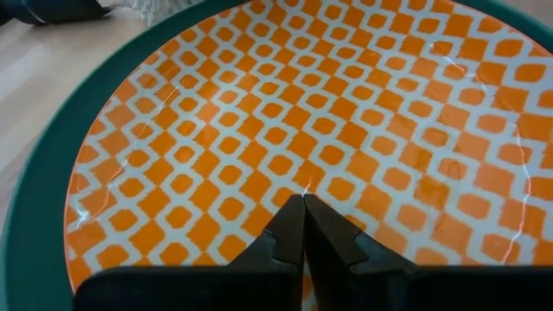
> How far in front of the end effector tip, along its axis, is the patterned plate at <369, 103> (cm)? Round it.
5 centimeters
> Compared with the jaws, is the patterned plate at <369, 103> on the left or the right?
Right
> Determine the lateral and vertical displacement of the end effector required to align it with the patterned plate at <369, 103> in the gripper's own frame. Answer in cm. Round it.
4 centimeters right, 3 centimeters up
